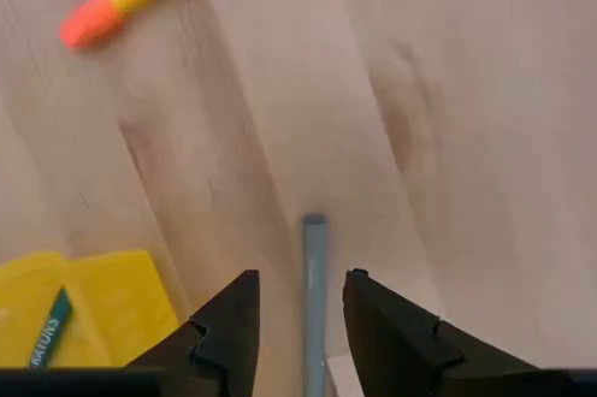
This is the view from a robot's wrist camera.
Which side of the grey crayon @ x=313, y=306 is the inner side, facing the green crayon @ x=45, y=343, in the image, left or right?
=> left
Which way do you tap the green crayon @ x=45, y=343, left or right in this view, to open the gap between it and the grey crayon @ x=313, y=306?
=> left
